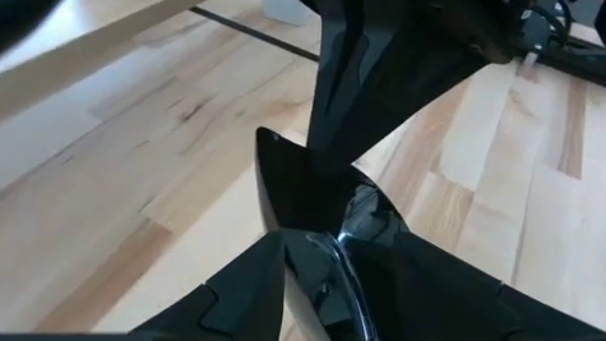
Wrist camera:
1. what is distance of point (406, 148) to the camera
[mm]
389 millimetres
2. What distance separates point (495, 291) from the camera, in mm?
71 millimetres
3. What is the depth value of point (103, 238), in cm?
27.8 centimetres
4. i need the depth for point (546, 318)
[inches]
2.4 inches
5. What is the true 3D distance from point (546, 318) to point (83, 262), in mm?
273 millimetres
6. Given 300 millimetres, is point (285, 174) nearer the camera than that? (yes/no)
yes
